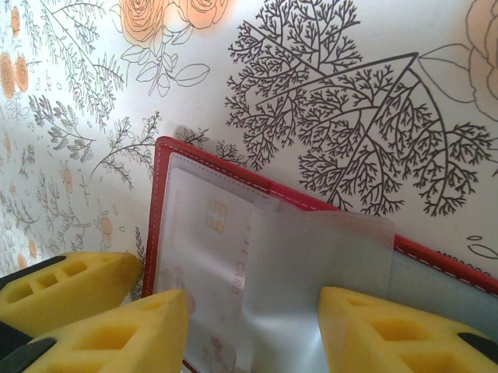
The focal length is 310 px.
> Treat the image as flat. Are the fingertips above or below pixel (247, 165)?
Below
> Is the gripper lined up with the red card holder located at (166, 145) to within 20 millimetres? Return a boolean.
False
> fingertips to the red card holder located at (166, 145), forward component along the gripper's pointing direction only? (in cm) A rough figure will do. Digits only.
6
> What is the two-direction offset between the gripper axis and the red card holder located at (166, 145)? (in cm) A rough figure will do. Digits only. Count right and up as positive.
[-4, 3]
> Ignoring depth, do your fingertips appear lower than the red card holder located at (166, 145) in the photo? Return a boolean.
True
